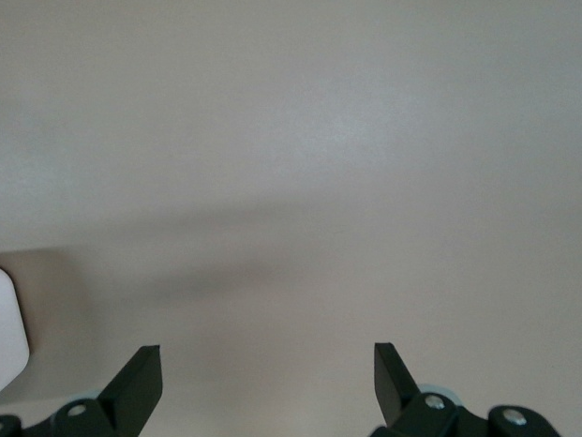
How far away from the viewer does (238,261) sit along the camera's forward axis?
1.924 feet

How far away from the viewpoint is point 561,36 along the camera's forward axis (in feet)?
1.767

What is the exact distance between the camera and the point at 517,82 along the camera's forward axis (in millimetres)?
548

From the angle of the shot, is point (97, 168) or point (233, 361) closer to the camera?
point (97, 168)

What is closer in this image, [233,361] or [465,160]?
[465,160]

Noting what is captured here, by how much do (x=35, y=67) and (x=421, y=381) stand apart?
2.610ft

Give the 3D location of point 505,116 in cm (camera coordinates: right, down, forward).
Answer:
(33.2, -15.7, 55.5)

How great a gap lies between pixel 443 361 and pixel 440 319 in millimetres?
77

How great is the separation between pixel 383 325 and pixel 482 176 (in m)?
0.288

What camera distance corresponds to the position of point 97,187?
56.9 centimetres

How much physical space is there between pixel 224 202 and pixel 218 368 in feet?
0.928

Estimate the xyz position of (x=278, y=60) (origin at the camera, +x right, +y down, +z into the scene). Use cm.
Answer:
(-1.8, -23.7, 54.3)

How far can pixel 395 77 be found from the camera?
1.794 ft

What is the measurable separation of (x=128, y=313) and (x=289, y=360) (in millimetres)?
278

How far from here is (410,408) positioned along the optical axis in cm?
10.4

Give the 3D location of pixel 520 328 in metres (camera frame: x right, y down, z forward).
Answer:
(0.387, 0.186, 0.605)

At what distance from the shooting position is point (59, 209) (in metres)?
0.573

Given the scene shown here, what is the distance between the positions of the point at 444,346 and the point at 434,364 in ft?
0.118

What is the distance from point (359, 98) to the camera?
55.1cm

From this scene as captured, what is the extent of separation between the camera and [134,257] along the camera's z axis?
585 millimetres

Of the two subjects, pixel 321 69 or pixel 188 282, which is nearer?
pixel 321 69
